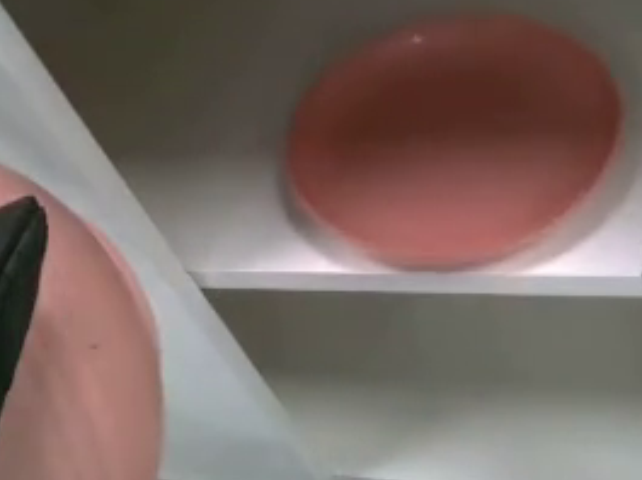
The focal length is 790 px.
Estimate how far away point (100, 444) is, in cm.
17.5
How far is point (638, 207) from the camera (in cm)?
36.0
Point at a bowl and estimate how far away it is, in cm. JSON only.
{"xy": [44, 389], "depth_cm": 15.9}
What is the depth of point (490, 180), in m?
0.377
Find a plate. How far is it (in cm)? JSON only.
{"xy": [454, 139], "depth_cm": 39.9}
